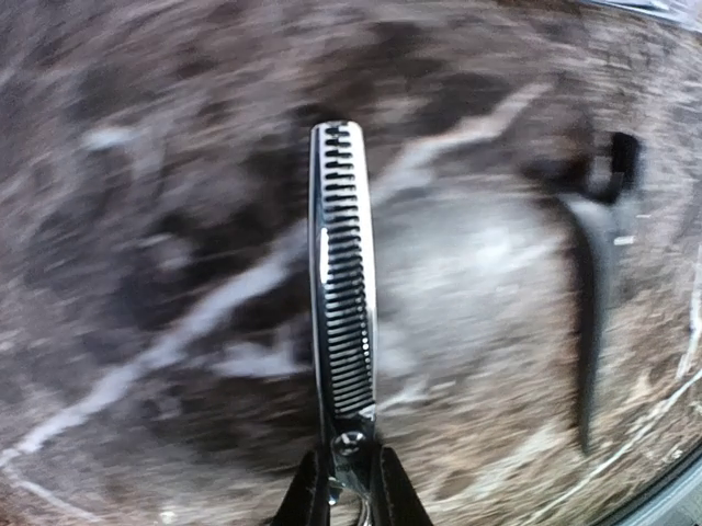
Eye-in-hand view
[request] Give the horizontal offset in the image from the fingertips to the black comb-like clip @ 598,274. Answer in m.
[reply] right by 0.067 m
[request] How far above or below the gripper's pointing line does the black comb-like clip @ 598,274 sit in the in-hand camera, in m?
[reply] up by 0.050 m
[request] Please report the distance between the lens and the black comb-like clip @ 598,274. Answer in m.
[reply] ~0.086 m
